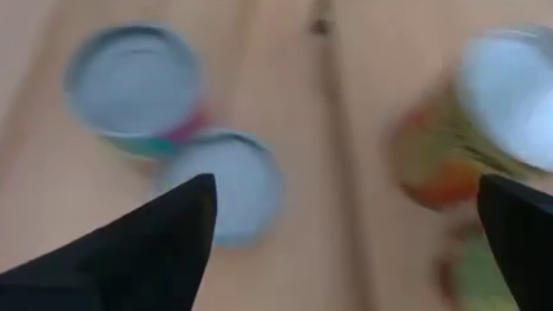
The gripper's remaining advance to be level with the can at <132, 74> is 11 centimeters.
The arm's lateral step to align the jaws with the can at <132, 74> is 10 centimeters to the left.
